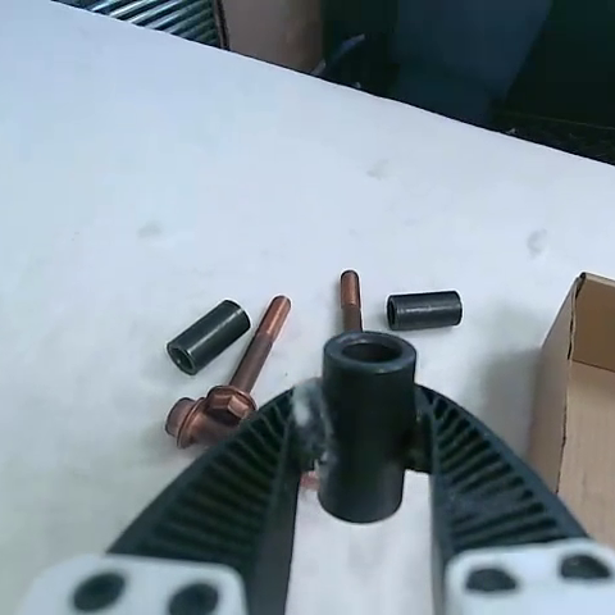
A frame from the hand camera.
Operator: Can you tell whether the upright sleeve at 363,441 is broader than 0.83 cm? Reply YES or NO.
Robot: YES
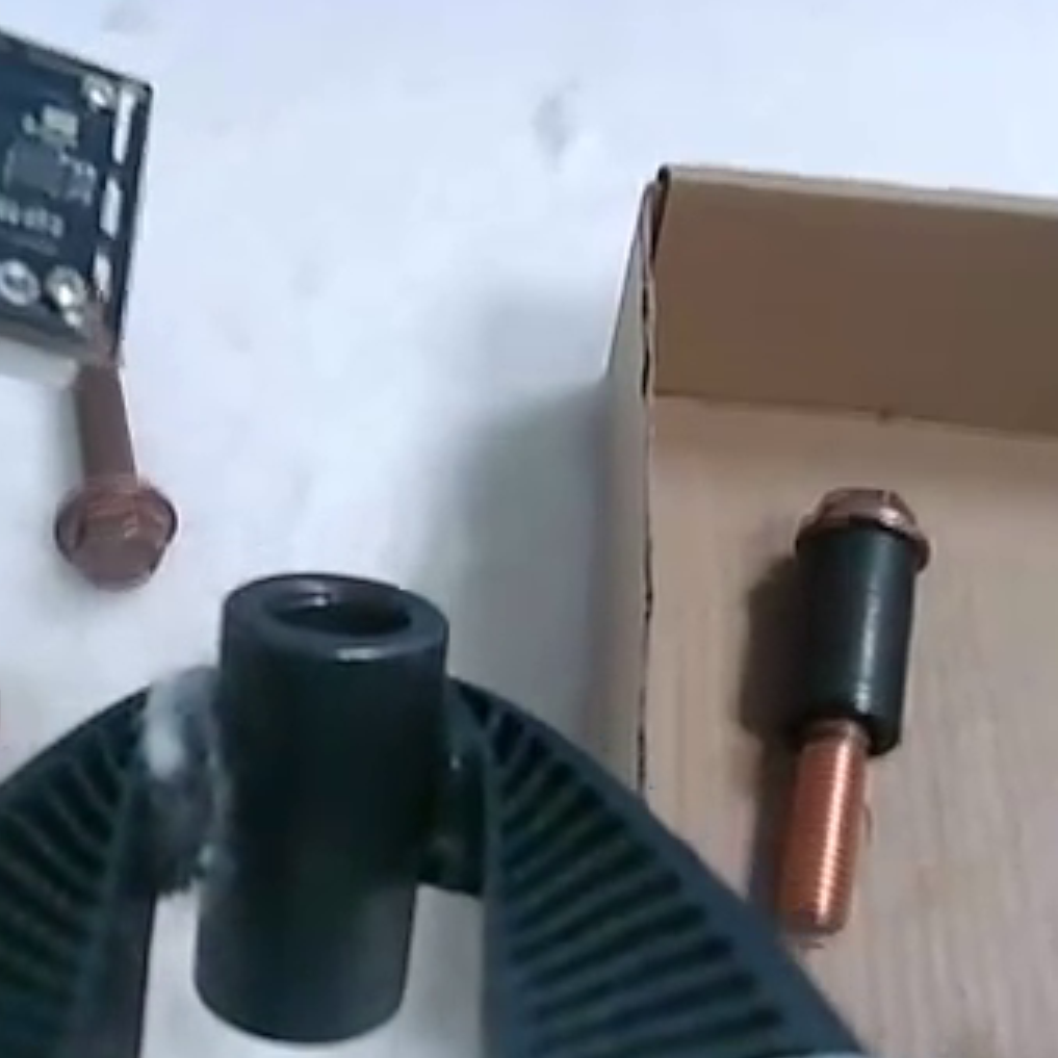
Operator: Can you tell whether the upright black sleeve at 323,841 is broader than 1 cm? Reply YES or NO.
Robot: YES
